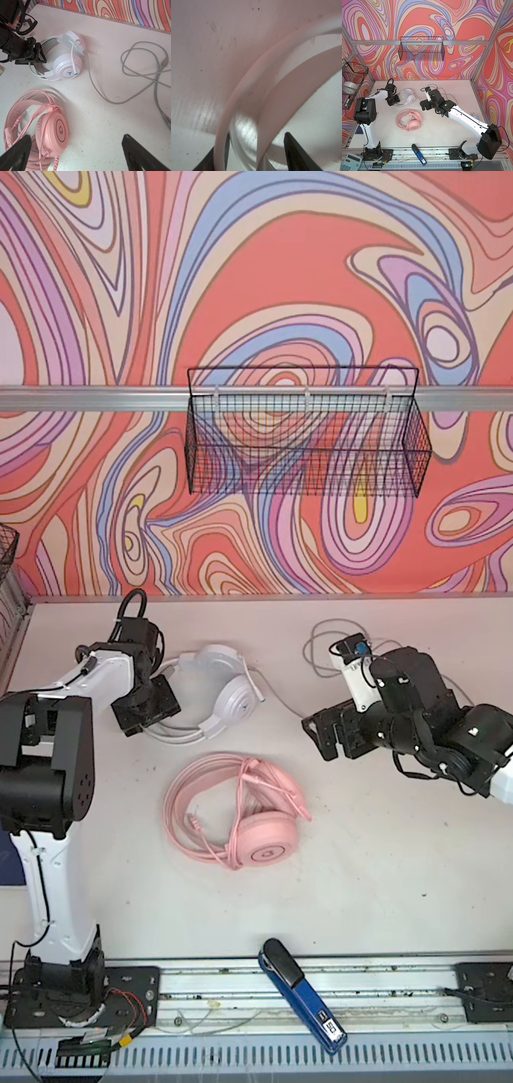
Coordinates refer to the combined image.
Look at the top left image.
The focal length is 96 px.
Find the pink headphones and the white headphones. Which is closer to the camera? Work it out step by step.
Pink headphones: pixel (54, 130), depth ≈ 22.0 cm
White headphones: pixel (68, 63), depth ≈ 27.8 cm
Comparison: 22.0 < 27.8
Answer: pink headphones
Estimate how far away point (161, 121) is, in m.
0.263
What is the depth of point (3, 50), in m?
0.265
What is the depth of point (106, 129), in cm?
28.0
